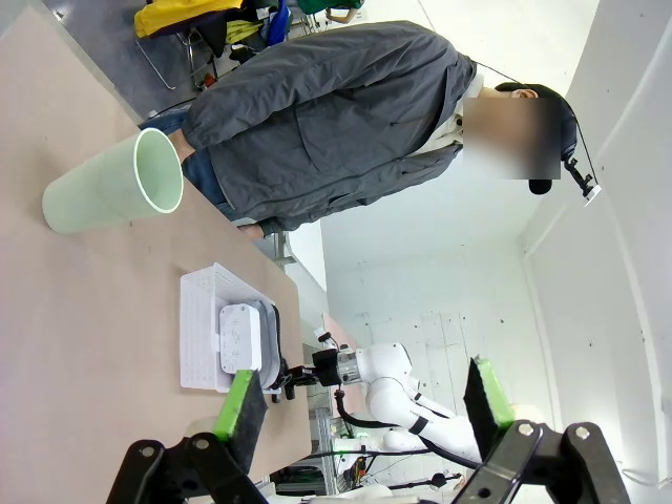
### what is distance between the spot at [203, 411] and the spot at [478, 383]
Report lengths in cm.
60.0 cm

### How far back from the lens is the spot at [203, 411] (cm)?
60.2 cm

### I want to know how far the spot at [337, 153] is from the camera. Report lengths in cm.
76.7 cm

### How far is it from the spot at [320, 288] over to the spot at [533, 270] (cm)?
278.7 cm

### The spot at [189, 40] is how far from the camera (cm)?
221.4 cm

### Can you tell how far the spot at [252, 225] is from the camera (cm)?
101.4 cm

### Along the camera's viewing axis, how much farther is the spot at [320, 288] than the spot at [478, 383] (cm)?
172.4 cm

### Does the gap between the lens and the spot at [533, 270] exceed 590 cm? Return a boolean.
False

